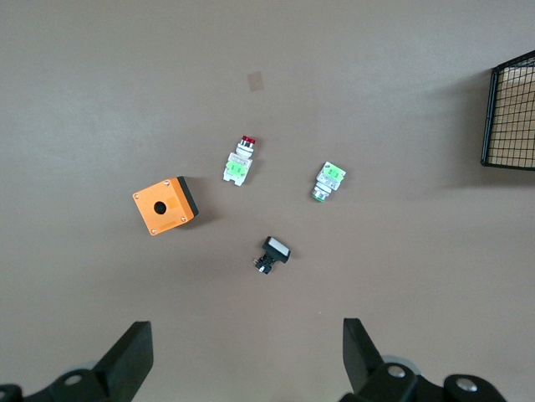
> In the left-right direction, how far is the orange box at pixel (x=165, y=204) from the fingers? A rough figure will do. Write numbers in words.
Sixteen centimetres to the left.
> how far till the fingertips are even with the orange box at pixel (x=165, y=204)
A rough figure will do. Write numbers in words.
Thirty-seven centimetres.
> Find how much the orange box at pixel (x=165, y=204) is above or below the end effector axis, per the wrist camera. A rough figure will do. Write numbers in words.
Three centimetres up.
